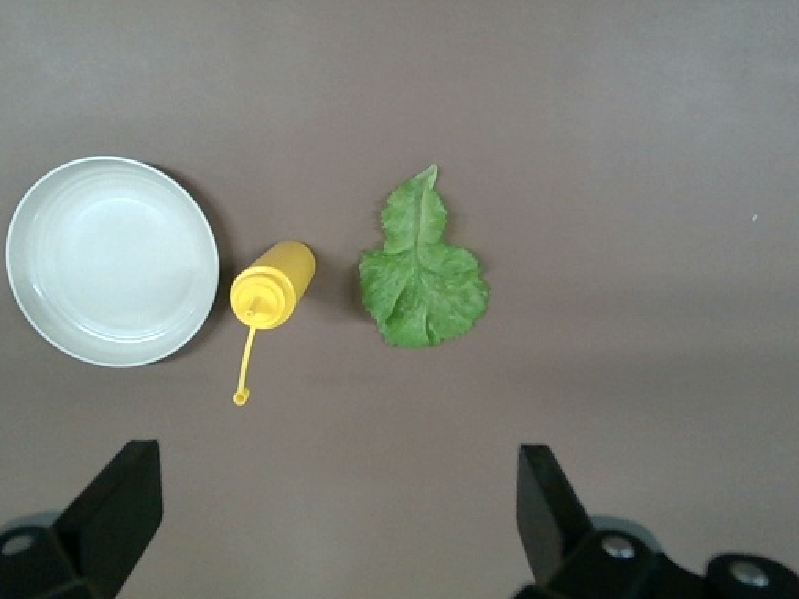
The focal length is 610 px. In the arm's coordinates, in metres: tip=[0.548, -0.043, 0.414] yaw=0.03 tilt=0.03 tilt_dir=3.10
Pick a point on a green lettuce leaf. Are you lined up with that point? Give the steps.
Green lettuce leaf: pixel (425, 290)
Spot straight below the gripper: (382, 251)
Offset right in the picture: about 0.039 m
Offset up in the picture: about -0.036 m
Picture right, in the arm's axes = (cos(yaw), sin(yaw)) = (cos(0.03), sin(0.03)) = (1.000, 0.030)
Picture up, in the arm's axes = (-sin(yaw), cos(yaw)) = (-0.030, 1.000)
Move = offset right * picture right + offset up * picture up = 0.039 * (1.000, 0.030) + (-0.036) * (-0.030, 1.000) = (0.040, -0.035) m
Goal = tip + move = (0.548, -0.043) + (0.040, -0.035) = (0.588, -0.078) m
Distance to move = sqrt(0.040^2 + (-0.035)^2) = 0.053 m
Lined up (within 0.02 m)? 0.053 >= 0.02, so no
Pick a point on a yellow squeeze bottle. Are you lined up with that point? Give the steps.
Yellow squeeze bottle: pixel (265, 296)
Spot straight below the gripper: (382, 251)
Offset right in the picture: about -0.080 m
Offset up in the picture: about -0.012 m
Picture right, in the arm's axes = (cos(yaw), sin(yaw)) = (cos(0.03), sin(0.03)) = (1.000, 0.030)
Picture up, in the arm's axes = (-sin(yaw), cos(yaw)) = (-0.030, 1.000)
Move = offset right * picture right + offset up * picture up = -0.080 * (1.000, 0.030) + (-0.012) * (-0.030, 1.000) = (-0.080, -0.014) m
Goal = tip + move = (0.548, -0.043) + (-0.080, -0.014) = (0.468, -0.057) m
Distance to move = sqrt((-0.080)^2 + (-0.014)^2) = 0.081 m
Lined up (within 0.02 m)? 0.081 >= 0.02, so no
